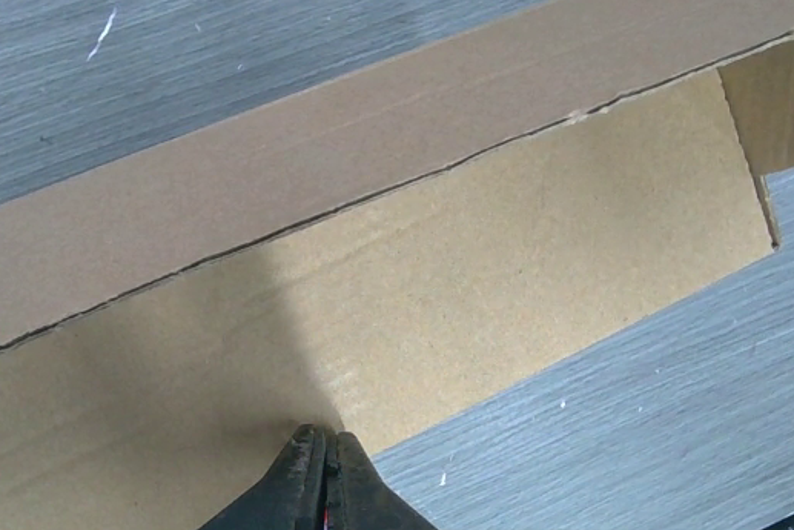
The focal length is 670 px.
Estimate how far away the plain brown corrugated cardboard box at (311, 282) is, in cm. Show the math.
Physical size ≈ 7.8 cm
Endpoints: (246, 113), (375, 450)
Size in pixels = √((375 − 246)² + (450 − 113)²) = 361 px
Depth = focal length × physical size / size in pixels = 670 × 7.8 / 361 = 14.5 cm
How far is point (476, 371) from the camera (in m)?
0.156
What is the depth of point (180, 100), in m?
0.303
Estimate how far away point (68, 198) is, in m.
0.120
